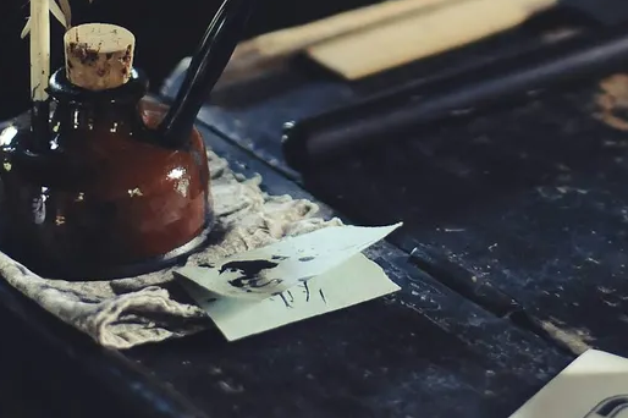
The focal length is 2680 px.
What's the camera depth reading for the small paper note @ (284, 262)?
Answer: Maybe 77.0 cm.
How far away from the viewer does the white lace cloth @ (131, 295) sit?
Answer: I'd estimate 74.4 cm.
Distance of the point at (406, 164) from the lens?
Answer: I'd estimate 85.8 cm.
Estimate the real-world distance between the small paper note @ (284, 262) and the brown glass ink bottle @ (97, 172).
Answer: Approximately 6.2 cm.
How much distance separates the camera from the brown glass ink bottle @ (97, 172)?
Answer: Looks like 74.7 cm.
